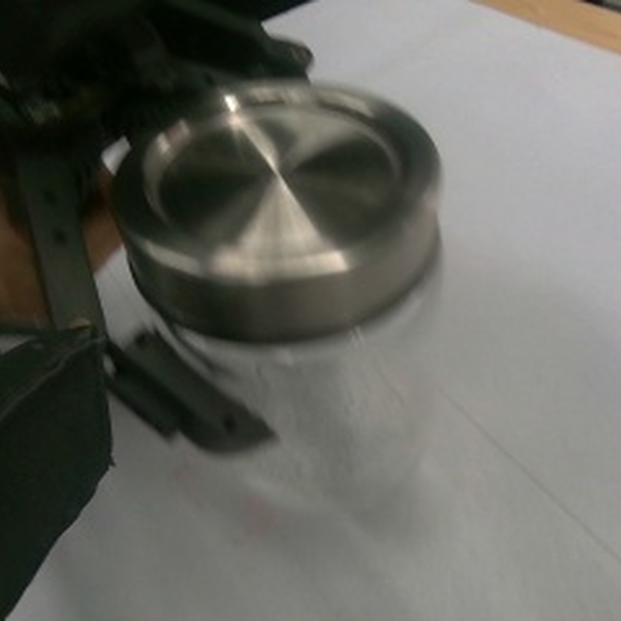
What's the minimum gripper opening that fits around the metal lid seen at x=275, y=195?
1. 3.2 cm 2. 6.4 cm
2
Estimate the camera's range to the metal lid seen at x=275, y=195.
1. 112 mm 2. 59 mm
1
